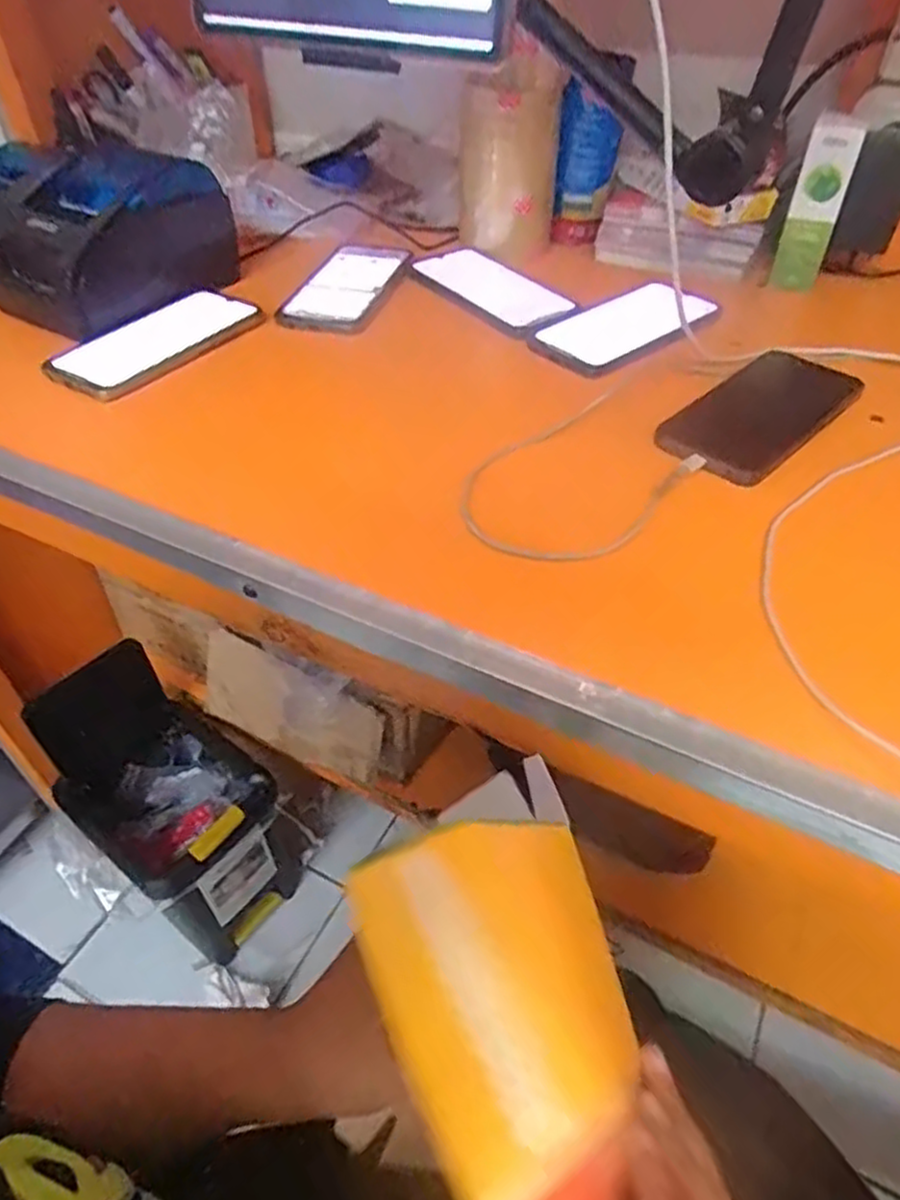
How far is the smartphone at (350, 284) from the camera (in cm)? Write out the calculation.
Edge pixels: (275, 316), (408, 254)
Actual size across the line of sight: about 13.7 cm
Size in pixels = sqrt((408 - 275)^2 + (316 - 254)^2) = 147 px
Focal length: about 720 px
Distance from the camera = focal length * actual size / size in pixels = 720 * 13.7 / 147 = 67.1 cm
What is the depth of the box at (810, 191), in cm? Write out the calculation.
Edge pixels: (844, 115), (786, 290)
Actual size across the line of sight: about 16.7 cm
Size in pixels = sqrt((844 - 786)^2 + (290 - 115)^2) = 184 px
Distance from the camera = focal length * actual size / size in pixels = 720 * 16.7 / 184 = 65.3 cm
